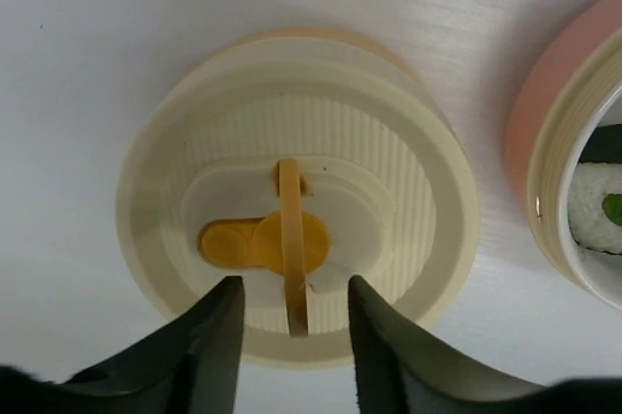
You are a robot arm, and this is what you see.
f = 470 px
Is the robot's tool lined up with the green-centred sushi roll, allowing 5 centimeters of error?
no
fingertips to the green-centred sushi roll, forward component along the gripper's axis only?
Around 2.6 centimeters forward.
